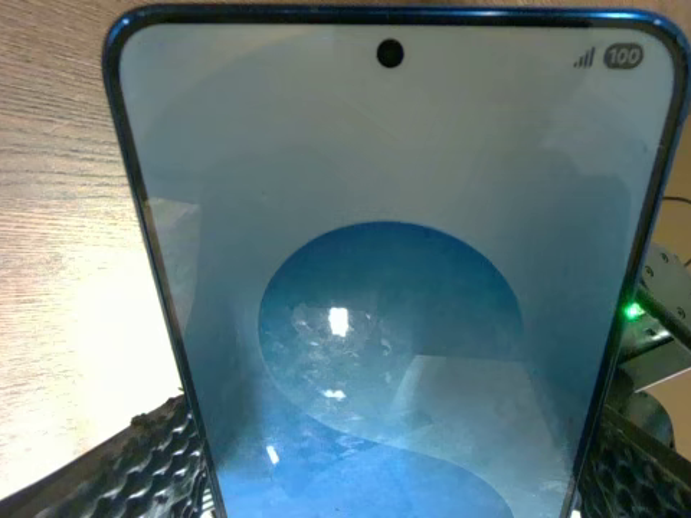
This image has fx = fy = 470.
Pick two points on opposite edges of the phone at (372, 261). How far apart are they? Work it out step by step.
Actual size ≈ 7.6 cm
Edge pixels: (151, 260), (639, 263)
Size in the image = √((639 - 151)² + (263 - 260)²) = 488 px
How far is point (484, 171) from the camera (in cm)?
6.6
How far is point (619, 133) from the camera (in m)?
0.063
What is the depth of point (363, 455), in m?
0.089
